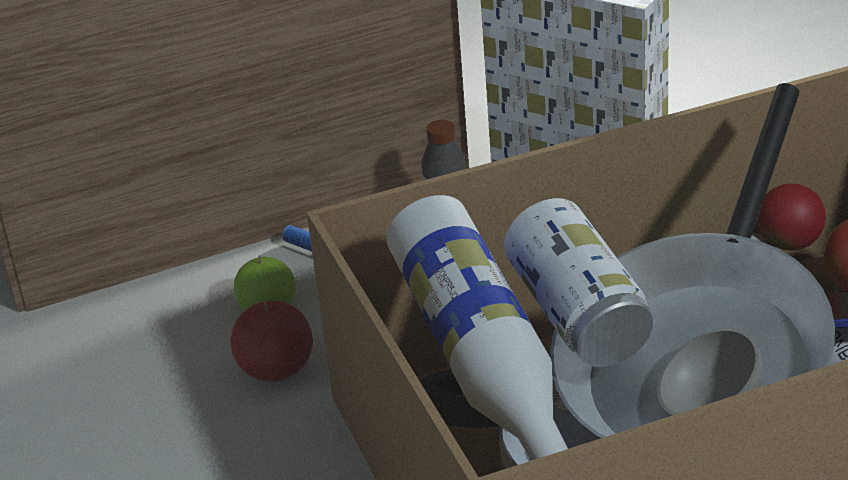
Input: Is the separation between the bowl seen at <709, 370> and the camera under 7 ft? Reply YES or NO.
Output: YES
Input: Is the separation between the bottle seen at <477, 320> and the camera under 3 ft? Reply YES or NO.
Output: NO
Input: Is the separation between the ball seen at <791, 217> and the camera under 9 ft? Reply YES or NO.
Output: YES
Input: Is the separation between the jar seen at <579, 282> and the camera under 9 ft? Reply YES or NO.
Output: YES
